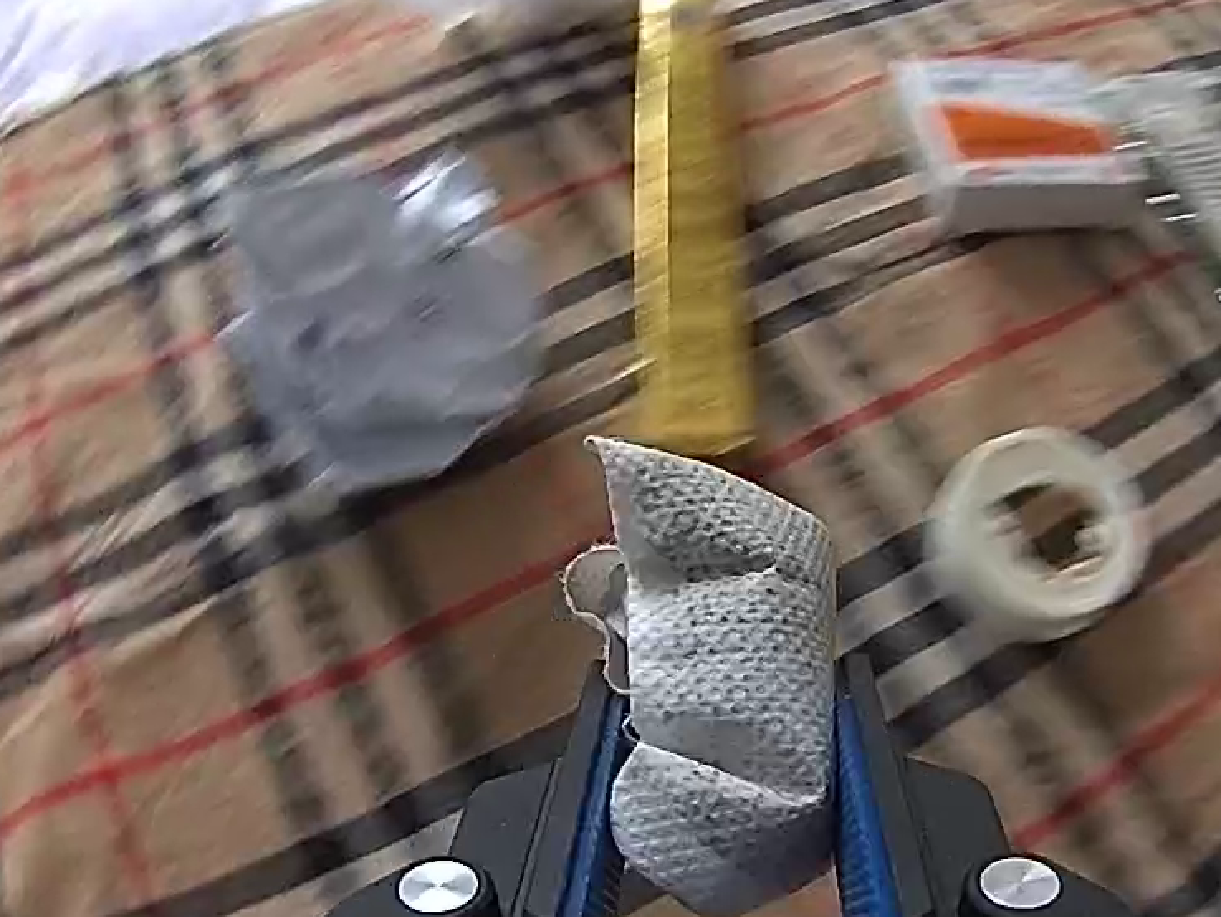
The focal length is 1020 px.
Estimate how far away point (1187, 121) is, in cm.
25.6
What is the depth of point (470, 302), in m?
0.19
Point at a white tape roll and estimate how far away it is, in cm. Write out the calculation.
Position in the image: (988, 571)
Edges: (963, 458), (1106, 611)
Apparent span = sqrt((1106 - 963)^2 + (611 - 458)^2) = 209 px
Actual span: about 4.0 cm
Depth = focal length * actual span / apparent span = 1020 * 4.0 / 209 = 19.5 cm
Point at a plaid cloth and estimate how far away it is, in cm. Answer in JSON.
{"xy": [60, 676], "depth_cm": 16.5}
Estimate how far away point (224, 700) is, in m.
0.17
